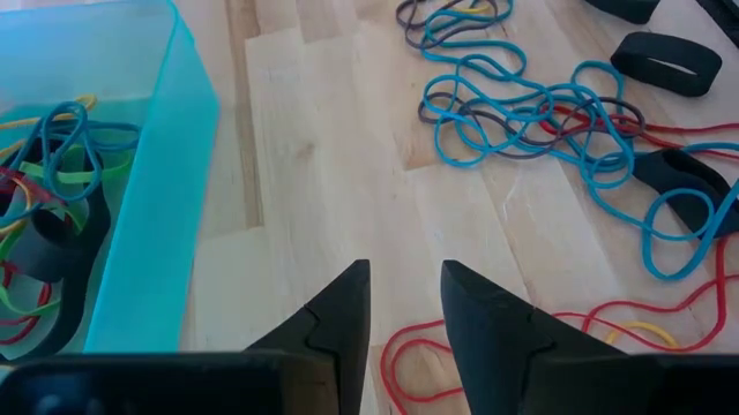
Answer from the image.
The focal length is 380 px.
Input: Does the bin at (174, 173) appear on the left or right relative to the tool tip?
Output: Left.
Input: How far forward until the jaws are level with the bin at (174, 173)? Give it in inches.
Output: Approx. 4 in.
